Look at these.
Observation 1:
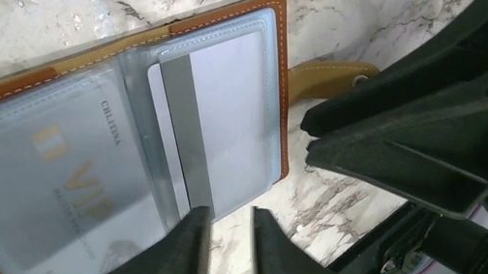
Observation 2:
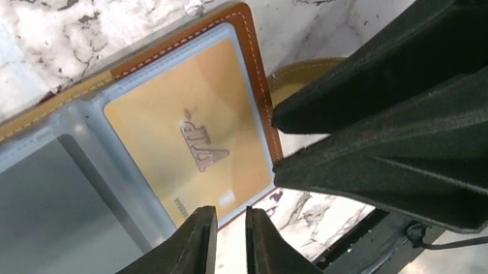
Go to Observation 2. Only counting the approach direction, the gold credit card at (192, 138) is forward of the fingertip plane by 2.8 centimeters.
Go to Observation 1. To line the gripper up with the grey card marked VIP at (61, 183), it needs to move 5.8 centimeters left.
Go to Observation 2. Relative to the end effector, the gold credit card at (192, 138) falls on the left.
